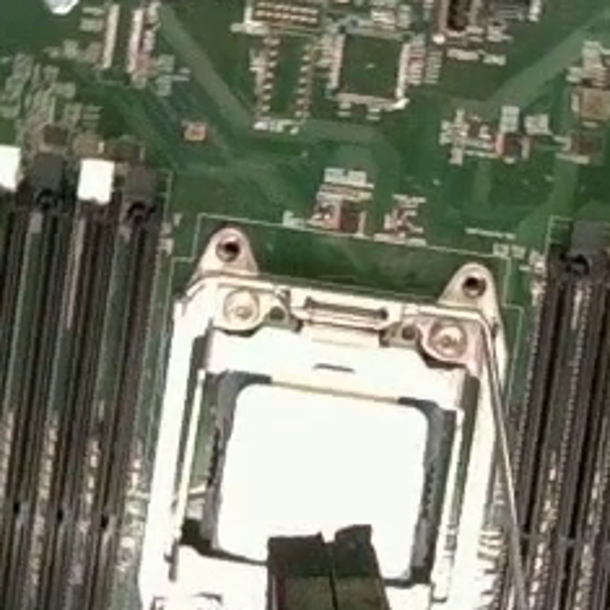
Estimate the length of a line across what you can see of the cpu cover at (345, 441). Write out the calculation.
Real size ≈ 7.9 cm
Opposite edges: (154, 449), (507, 435)
Size in the image = √((507 - 154)² + (449 - 435)²) = 353 px
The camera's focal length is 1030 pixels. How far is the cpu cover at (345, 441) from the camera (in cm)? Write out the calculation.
Distance from the camera = focal length × real size / size in the image = 1030 × 7.9 / 353 = 23.1 cm
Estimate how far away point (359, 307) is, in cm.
22.8
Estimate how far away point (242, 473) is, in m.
0.227
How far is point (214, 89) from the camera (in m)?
0.235
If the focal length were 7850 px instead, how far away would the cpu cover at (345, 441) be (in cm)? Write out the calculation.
Distance from the camera = focal length × real size / size in the image = 7850 × 7.9 / 353 = 175.7 cm
